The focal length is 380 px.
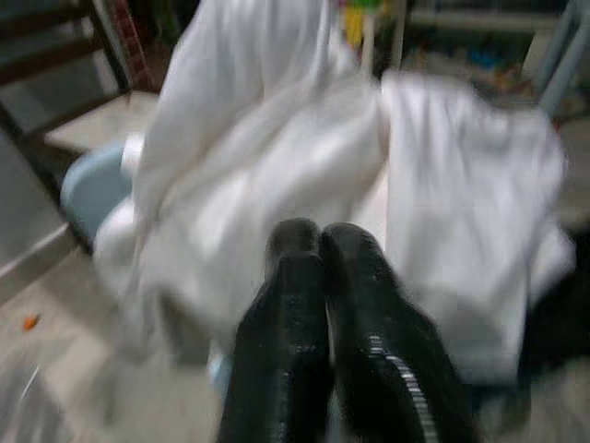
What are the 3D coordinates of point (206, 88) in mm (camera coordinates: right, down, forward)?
(-60, -90, 252)

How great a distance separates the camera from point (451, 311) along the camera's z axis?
0.18 metres

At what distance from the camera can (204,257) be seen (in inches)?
9.27

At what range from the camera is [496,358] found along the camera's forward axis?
0.587ft

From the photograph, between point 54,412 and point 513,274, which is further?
point 54,412

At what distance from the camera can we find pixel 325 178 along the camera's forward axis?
217mm

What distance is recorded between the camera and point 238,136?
0.25 metres

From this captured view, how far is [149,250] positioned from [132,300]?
0.10 m

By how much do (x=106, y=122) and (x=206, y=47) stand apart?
0.78 metres

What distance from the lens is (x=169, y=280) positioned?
0.875ft

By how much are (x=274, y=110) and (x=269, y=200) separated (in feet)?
0.23

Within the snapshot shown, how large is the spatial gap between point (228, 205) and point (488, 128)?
174 millimetres

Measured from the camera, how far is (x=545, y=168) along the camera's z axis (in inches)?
9.12

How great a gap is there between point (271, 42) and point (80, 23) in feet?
3.33

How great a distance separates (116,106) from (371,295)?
105.9cm

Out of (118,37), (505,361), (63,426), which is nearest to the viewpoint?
(505,361)

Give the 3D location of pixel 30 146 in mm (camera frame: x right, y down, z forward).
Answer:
(-599, -171, 839)

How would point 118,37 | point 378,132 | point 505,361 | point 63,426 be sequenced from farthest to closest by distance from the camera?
1. point 118,37
2. point 63,426
3. point 378,132
4. point 505,361

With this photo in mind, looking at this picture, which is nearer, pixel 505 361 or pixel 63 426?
pixel 505 361

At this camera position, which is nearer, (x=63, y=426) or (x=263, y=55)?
(x=263, y=55)

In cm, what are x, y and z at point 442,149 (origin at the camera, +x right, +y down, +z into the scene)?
(8.7, -4.3, 22.1)

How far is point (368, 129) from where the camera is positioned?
0.745 feet

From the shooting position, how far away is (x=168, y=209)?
275 mm
